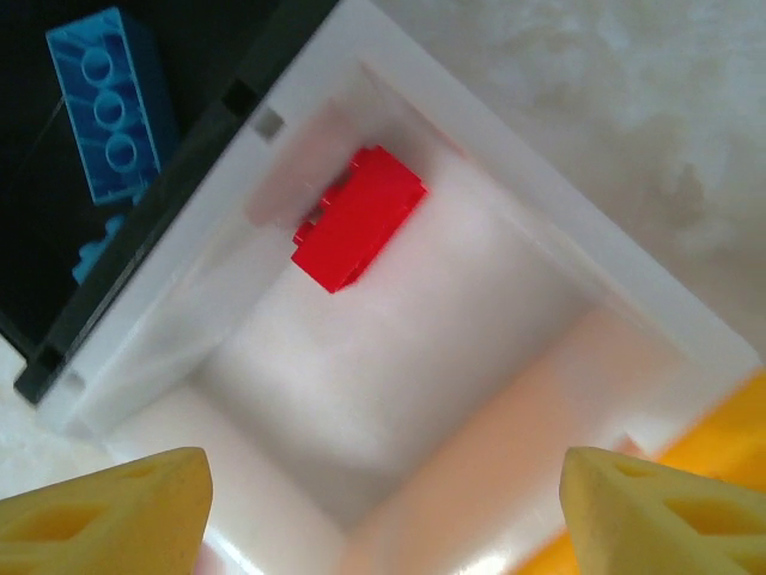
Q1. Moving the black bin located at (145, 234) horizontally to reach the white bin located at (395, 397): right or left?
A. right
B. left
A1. A

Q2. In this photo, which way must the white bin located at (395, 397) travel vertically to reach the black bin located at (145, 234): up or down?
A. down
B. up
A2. B

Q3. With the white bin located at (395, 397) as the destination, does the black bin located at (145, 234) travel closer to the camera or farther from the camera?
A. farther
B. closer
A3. A

